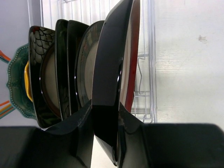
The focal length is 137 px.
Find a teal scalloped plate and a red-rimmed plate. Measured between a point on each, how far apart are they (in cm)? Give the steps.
Teal scalloped plate: at (15, 84), depth ≈ 28.2 cm
Red-rimmed plate: at (110, 70), depth ≈ 10.3 cm
Difference in the image plane ≈ 19.7 cm
Depth difference = 28.2 - 10.3 = 17.9 cm
Total distance = √(difference in the image plane² + depth difference²) = √(19.7² + 17.9²) = 26.6 cm
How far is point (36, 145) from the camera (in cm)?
3.8
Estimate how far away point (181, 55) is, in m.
0.348
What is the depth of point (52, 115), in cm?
26.6
